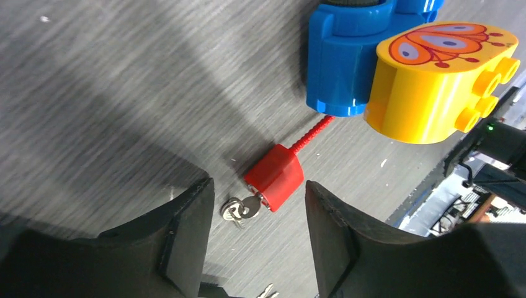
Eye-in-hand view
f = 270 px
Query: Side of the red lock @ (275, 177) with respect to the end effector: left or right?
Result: I'd say right.
